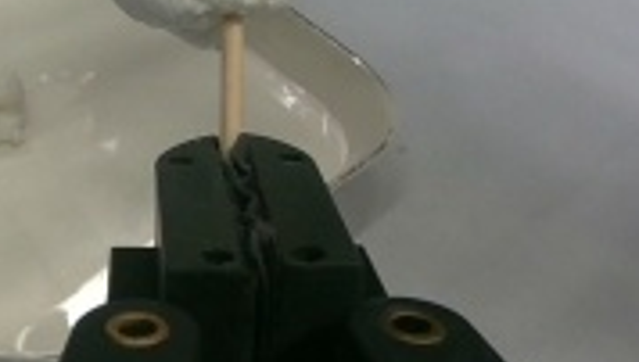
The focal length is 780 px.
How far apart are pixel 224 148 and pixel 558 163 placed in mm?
179

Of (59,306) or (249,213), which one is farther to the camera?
(59,306)

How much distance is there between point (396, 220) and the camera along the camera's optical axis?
0.233 meters

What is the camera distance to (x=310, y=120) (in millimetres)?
248

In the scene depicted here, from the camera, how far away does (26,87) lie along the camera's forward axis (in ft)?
0.732

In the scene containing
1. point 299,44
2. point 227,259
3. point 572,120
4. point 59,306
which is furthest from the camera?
point 572,120

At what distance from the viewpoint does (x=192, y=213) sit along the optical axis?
8.9 cm

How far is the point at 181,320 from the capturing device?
0.073 m

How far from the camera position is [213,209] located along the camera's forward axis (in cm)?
9.0

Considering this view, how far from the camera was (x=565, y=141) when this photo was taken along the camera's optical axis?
0.911 feet

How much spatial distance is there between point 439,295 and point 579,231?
0.057 meters

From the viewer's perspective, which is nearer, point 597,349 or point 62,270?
point 62,270

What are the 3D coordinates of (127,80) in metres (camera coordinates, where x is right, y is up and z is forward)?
(-0.060, 0.031, 0.237)

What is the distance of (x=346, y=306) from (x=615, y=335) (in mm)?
168

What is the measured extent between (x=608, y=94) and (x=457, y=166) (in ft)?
0.260

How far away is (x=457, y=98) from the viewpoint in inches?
10.90

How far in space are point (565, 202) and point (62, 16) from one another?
16.9 centimetres

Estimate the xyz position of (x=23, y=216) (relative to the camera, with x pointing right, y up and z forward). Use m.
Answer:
(-0.077, -0.009, 0.194)

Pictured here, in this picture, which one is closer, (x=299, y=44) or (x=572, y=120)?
(x=299, y=44)

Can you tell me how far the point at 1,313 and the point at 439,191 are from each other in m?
0.133

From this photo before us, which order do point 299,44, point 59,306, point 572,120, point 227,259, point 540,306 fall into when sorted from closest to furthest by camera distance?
1. point 227,259
2. point 59,306
3. point 540,306
4. point 299,44
5. point 572,120

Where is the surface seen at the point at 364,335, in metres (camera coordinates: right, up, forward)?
(0.004, -0.014, 0.074)

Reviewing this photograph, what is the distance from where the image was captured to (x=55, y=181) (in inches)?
8.03
